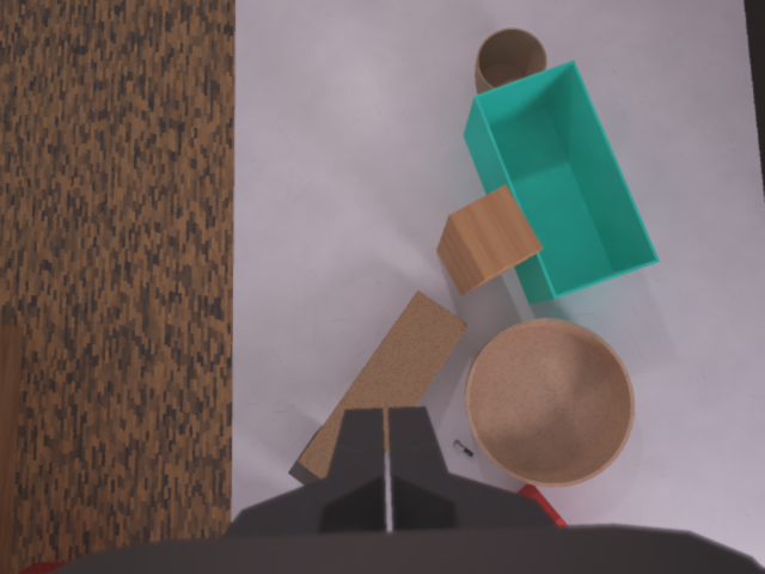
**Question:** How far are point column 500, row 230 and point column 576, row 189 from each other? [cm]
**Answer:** 18.5

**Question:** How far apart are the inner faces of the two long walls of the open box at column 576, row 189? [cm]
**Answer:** 8.2

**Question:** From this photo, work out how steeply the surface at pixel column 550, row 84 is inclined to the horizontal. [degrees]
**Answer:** 90

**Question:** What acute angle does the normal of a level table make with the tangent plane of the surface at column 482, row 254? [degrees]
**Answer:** 90

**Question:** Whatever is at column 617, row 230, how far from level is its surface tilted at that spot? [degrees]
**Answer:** 90

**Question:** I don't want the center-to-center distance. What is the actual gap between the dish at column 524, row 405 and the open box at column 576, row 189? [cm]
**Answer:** 1.4

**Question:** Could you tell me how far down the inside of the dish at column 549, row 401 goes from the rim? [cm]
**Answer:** 3.1

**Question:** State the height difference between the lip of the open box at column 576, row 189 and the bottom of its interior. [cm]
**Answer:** 7.5

